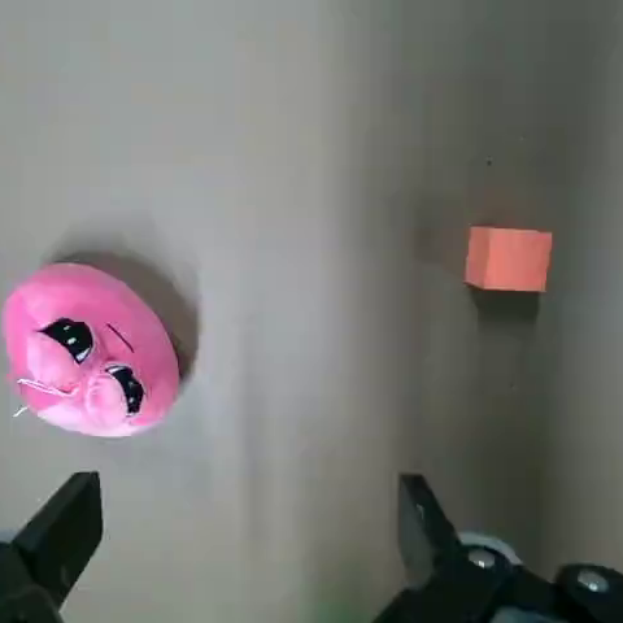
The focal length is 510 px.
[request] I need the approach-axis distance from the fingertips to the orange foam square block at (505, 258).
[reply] ~36.8 centimeters
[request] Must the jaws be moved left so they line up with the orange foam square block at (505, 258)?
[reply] No
